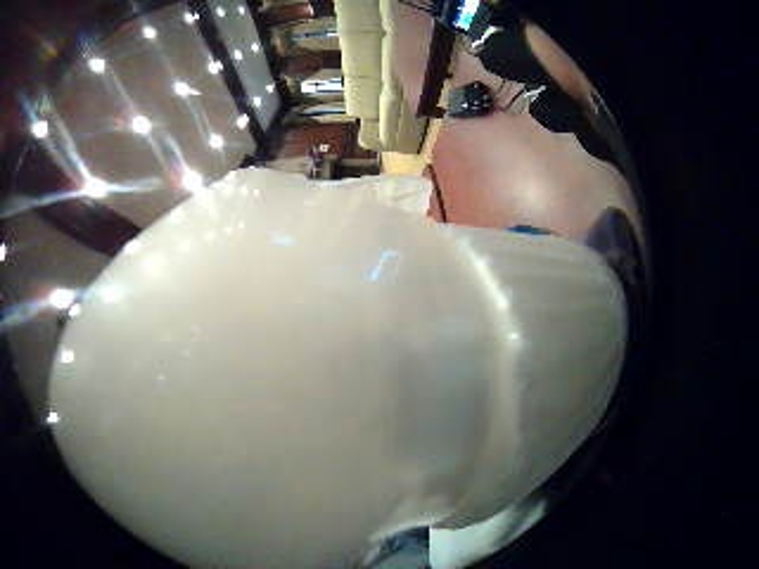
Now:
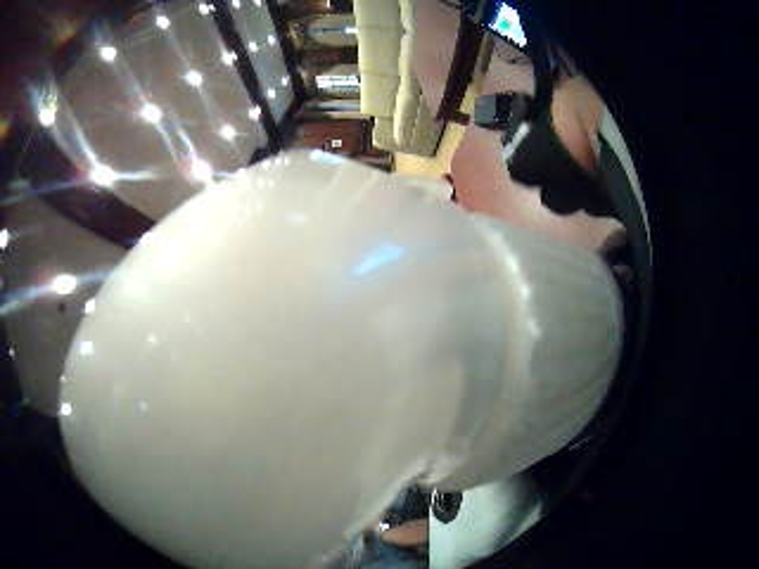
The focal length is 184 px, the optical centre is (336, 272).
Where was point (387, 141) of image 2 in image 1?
[373, 141]
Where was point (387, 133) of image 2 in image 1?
[373, 134]
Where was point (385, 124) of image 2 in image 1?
[370, 125]
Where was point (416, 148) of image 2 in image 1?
[401, 146]
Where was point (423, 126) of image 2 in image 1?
[406, 125]
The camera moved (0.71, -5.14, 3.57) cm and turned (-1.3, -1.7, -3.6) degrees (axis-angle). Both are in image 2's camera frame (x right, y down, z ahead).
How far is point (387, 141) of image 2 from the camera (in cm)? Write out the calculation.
In image 1: (373, 141)
Lens distortion: too large to triangulate
Depth by eye ~ 158.9 cm
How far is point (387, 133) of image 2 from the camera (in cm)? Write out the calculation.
In image 1: (373, 134)
Lens distortion: too large to triangulate
Depth by eye ~ 159.4 cm
